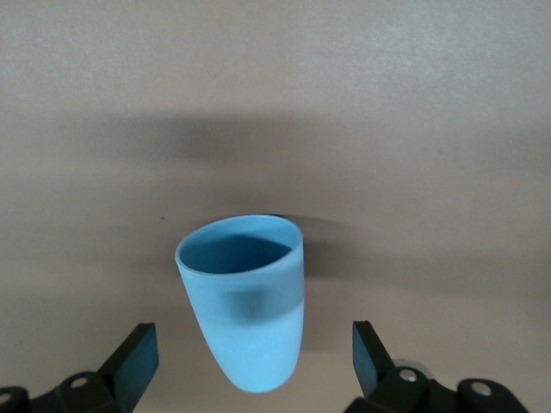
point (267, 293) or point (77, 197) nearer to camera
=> point (267, 293)
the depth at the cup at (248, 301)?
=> 19.6 cm
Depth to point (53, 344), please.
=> 31.5 cm
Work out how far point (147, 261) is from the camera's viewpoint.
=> 27.1 cm
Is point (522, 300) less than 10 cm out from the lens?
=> no
